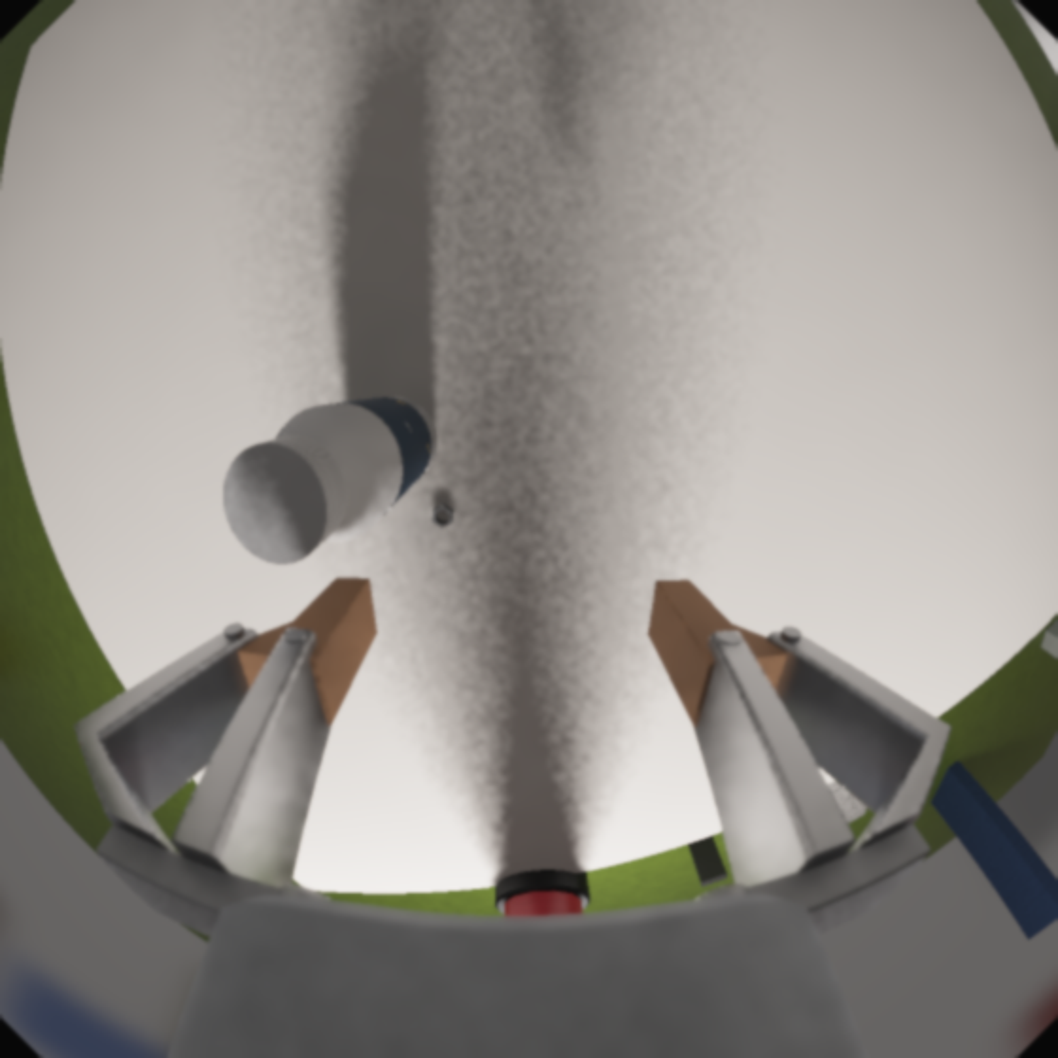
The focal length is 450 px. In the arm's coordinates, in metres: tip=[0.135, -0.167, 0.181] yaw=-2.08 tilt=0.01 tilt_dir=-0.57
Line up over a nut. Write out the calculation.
Nut: at (439, 522)
Where the gripper would land: (513, 504)
Offset right in the picture ~ -0.035 m
Offset up in the picture ~ -0.008 m
Picture right, in the arm's axes = (cos(yaw), sin(yaw)) = (cos(-2.08), sin(-2.08)) = (-0.487, -0.873)
Picture up, in the arm's axes = (-sin(yaw), cos(yaw)) = (0.873, -0.487)
Move = offset right * picture right + offset up * picture up = -0.035 * (-0.487, -0.873) + (-0.008) * (0.873, -0.487) = (0.010, 0.034) m
Goal = tip + move = (0.135, -0.167) + (0.010, 0.034) = (0.145, -0.133) m
Length of the move = sqrt(0.010**2 + 0.034**2) = 0.035 m
Lined up before moving (within 0.02 m)? 0.035 >= 0.02, so no
